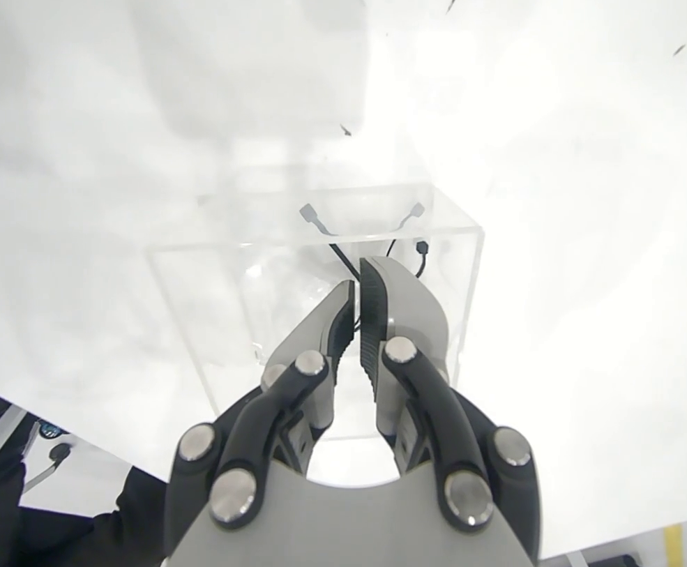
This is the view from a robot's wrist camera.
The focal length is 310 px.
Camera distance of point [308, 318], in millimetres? 104 millimetres
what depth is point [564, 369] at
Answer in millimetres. 176 millimetres
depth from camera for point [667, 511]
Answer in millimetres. 274 millimetres
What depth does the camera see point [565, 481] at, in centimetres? 24.3 centimetres
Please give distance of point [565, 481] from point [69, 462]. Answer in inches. 72.9 inches
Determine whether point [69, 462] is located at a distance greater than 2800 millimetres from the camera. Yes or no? no
